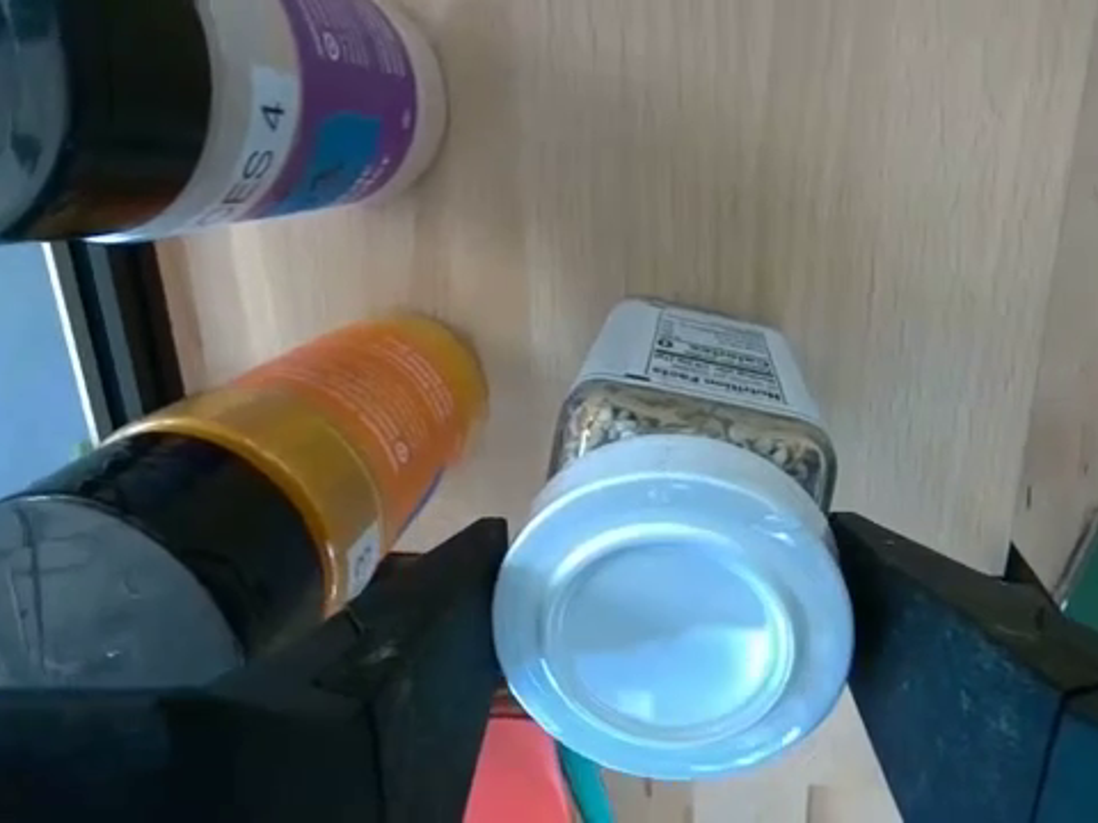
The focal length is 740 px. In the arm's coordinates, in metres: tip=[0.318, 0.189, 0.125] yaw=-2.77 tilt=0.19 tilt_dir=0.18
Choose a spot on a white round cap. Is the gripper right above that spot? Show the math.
White round cap: at (673, 616)
Where the gripper would land: (672, 546)
Error right in the picture ≈ 0.003 m
Error up in the picture ≈ 0.004 m
Picture right, in the arm's axes = (cos(yaw), sin(yaw)) = (cos(-2.77), sin(-2.77)) = (-0.932, -0.363)
Picture up, in the arm's axes = (-sin(yaw), cos(yaw)) = (0.363, -0.932)
Move = error right × picture right + error up × picture up = 0.003 × (-0.932, -0.363) + 0.004 × (0.363, -0.932) = (-0.001, -0.005) m
Target = tip + move = (0.318, 0.189) + (-0.001, -0.005) = (0.317, 0.184) m
Distance to move = √((-0.001)² + (-0.005)²) = 0.005 m
Lined up (within 0.02 m)? 0.005 < 0.02, so yes
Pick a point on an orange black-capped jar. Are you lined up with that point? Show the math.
Orange black-capped jar: at (211, 515)
Where the gripper would land: (672, 546)
Error right in the picture ≈ -0.061 m
Error up in the picture ≈ 0.008 m
Picture right, in the arm's axes = (cos(yaw), sin(yaw)) = (cos(-2.77), sin(-2.77)) = (-0.932, -0.363)
Picture up, in the arm's axes = (-sin(yaw), cos(yaw)) = (0.363, -0.932)
Move = error right × picture right + error up × picture up = -0.061 × (-0.932, -0.363) + 0.008 × (0.363, -0.932) = (0.060, 0.015) m
Target = tip + move = (0.318, 0.189) + (0.060, 0.015) = (0.378, 0.204) m
Distance to move = √(0.060² + 0.015²) = 0.062 m
Lined up (within 0.02 m)? 0.062 ≥ 0.02, so no
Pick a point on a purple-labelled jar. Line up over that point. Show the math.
Purple-labelled jar: at (165, 104)
Where the gripper would land: (672, 546)
Error right in the picture ≈ -0.060 m
Error up in the picture ≈ 0.060 m
Picture right, in the arm's axes = (cos(yaw), sin(yaw)) = (cos(-2.77), sin(-2.77)) = (-0.932, -0.363)
Picture up, in the arm's axes = (-sin(yaw), cos(yaw)) = (0.363, -0.932)
Move = error right × picture right + error up × picture up = -0.060 × (-0.932, -0.363) + 0.060 × (0.363, -0.932) = (0.078, -0.034) m
Target = tip + move = (0.318, 0.189) + (0.078, -0.034) = (0.396, 0.155) m
Distance to move = √(0.078² + (-0.034)²) = 0.085 m
Already lined up (within 0.02 m)? 0.085 ≥ 0.02, so no
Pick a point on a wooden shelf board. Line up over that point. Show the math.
Wooden shelf board: at (943, 229)
Where the gripper would land: (672, 546)
Error right in the picture ≈ 0.053 m
Error up in the picture ≈ 0.039 m
Picture right, in the arm's axes = (cos(yaw), sin(yaw)) = (cos(-2.77), sin(-2.77)) = (-0.932, -0.363)
Picture up, in the arm's axes = (-sin(yaw), cos(yaw)) = (0.363, -0.932)
Move = error right × picture right + error up × picture up = 0.053 × (-0.932, -0.363) + 0.039 × (0.363, -0.932) = (-0.035, -0.056) m
Target = tip + move = (0.318, 0.189) + (-0.035, -0.056) = (0.283, 0.133) m
Distance to move = √((-0.035)² + (-0.056)²) = 0.066 m
Already lined up (within 0.02 m)? 0.066 ≥ 0.02, so no
